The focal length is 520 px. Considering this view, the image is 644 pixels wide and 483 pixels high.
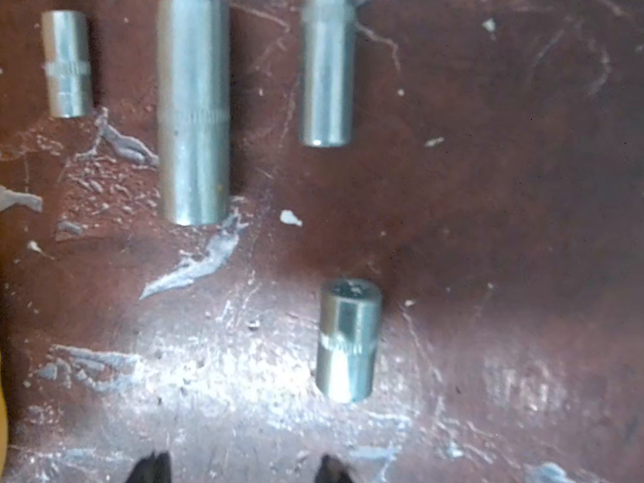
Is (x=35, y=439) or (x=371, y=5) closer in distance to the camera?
(x=371, y=5)

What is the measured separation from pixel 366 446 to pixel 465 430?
25 millimetres

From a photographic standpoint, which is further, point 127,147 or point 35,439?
point 35,439

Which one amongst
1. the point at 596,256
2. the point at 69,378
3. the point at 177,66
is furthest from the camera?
the point at 69,378

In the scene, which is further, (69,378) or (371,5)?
(69,378)

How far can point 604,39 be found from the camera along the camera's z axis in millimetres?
116

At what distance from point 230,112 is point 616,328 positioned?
0.100 m

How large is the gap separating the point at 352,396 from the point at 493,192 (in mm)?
55

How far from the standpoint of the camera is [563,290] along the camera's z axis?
0.132 metres

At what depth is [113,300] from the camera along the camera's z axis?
0.469 ft

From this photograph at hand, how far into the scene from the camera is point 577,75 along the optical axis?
4.66 inches

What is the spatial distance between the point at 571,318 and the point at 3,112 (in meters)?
0.153

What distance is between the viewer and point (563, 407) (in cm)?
14.0

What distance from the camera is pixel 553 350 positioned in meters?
0.136

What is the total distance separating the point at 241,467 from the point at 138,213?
0.074 metres

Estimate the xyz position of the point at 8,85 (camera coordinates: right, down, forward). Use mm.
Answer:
(-86, -40, 128)

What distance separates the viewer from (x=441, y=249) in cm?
13.1

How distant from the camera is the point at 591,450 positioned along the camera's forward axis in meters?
0.142

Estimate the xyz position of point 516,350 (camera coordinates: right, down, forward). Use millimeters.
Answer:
(44, 23, 137)

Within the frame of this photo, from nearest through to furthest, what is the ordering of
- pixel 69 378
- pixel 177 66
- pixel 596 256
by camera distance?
pixel 177 66, pixel 596 256, pixel 69 378

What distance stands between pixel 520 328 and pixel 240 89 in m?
0.085

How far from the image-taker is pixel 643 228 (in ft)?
0.415

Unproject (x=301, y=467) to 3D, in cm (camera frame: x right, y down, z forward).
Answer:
(-0.7, 5.8, 15.2)
